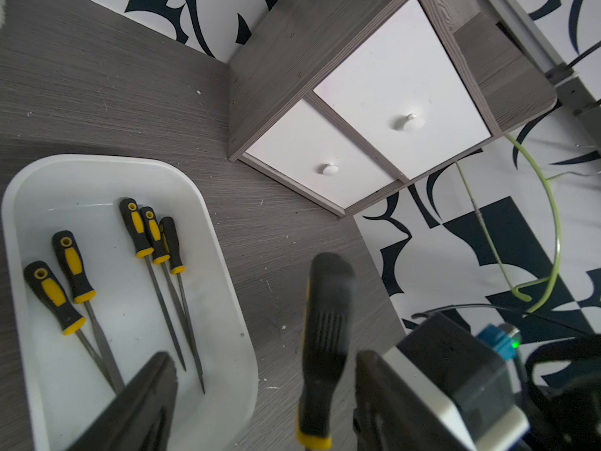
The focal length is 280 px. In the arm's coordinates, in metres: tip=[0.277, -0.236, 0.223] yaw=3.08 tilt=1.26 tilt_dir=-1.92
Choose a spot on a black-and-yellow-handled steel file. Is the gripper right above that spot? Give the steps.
Black-and-yellow-handled steel file: pixel (325, 337)
Spot straight below the gripper: (81, 415)
Error right in the image: about 0.009 m
Error up in the image: about 0.007 m
Image right, in the arm's axes = (cos(yaw), sin(yaw)) = (cos(3.08), sin(3.08)) = (-0.998, 0.062)
Image up, in the arm's axes = (-sin(yaw), cos(yaw)) = (-0.062, -0.998)
Move = error right * image right + error up * image up = 0.009 * (-0.998, 0.062) + 0.007 * (-0.062, -0.998) = (-0.009, -0.006) m
Target = tip + move = (0.277, -0.236) + (-0.009, -0.006) = (0.268, -0.242) m
Distance to move = sqrt((-0.009)^2 + (-0.006)^2) = 0.011 m
Lined up (within 0.02 m)? 0.011 < 0.02, so yes
